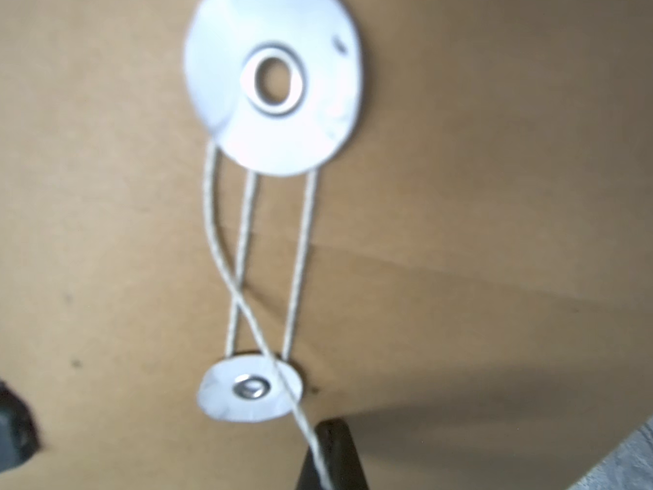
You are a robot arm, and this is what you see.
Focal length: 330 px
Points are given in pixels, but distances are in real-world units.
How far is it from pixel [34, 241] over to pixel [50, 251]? 0.3 cm
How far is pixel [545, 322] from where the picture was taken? 7.4 cm
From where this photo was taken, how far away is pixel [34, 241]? 6.5 cm
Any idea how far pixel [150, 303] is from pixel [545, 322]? 9.0 cm
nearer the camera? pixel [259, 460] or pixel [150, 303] Pixel [150, 303]
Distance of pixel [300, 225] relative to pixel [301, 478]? 5.3 cm
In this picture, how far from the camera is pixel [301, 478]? 7.2 cm
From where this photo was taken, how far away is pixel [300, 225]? 6.4 cm
